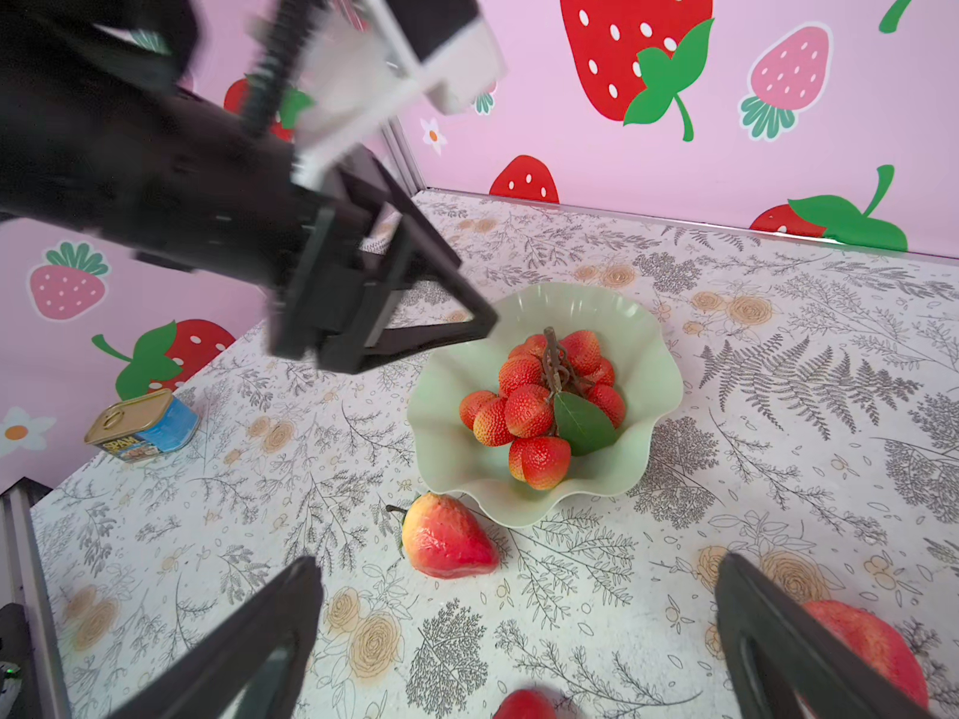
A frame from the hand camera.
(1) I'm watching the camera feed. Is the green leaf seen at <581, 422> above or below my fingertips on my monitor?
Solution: above
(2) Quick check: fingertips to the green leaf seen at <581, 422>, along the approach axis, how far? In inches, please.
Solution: 7.2
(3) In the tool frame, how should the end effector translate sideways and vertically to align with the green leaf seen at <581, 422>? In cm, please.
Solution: right: 5.0; down: 9.3
